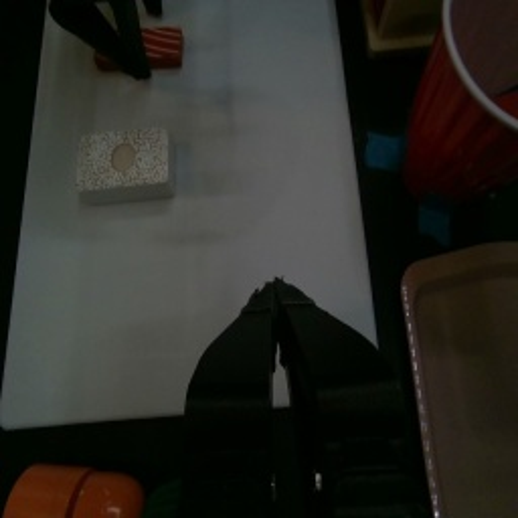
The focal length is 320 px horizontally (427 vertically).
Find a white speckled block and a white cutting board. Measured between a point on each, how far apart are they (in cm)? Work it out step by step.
White speckled block: pixel (136, 164), depth ≈ 23.3 cm
White cutting board: pixel (116, 308), depth ≈ 22.8 cm
Gap across the image ≈ 8.0 cm
Depth gap = 23.3 − 22.8 = 0.5 cm
Distance = √(gap across the image² + depth gap²) = √(8.0² + 0.5²) = 8.0 cm
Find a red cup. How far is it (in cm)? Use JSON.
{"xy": [462, 134], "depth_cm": 17.1}
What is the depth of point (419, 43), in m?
0.27
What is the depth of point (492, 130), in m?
0.15
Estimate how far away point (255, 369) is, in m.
0.08
